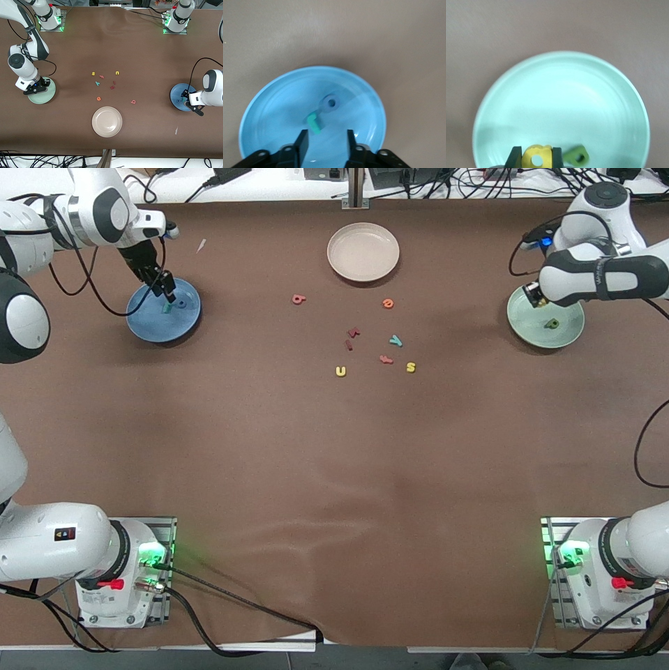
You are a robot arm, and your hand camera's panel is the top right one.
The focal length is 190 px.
[request] How far is the green plate at column 564, row 98 from me, looking through this camera (inches)? Roughly is fine. Write numbers in words.
[reply] Nine inches.
[request] How far is pixel column 542, row 129 from me, looking through this camera (inches)? Roughly is fine. Write numbers in words.
[reply] Nine inches.
[request] How far is pixel column 531, row 1 from me, looking through this camera (inches)? Roughly is fine. Write numbers in words.
[reply] Nine inches.
[request] How far is pixel column 447, row 14 from me, looking through this camera (inches)? Roughly is fine. Write numbers in words.
[reply] Eight inches.
[request] How far is pixel column 640, row 42 from me, looking through this camera (inches)? Roughly is fine. Write numbers in words.
[reply] Ten inches.
[request] How far is pixel column 583, row 100 from me, looking through this camera (inches)? Roughly is fine. Write numbers in words.
[reply] Nine inches.
[request] distance from camera to pixel column 632, row 135 (inches)? Roughly is fine. Write numbers in words.
[reply] Nine inches.
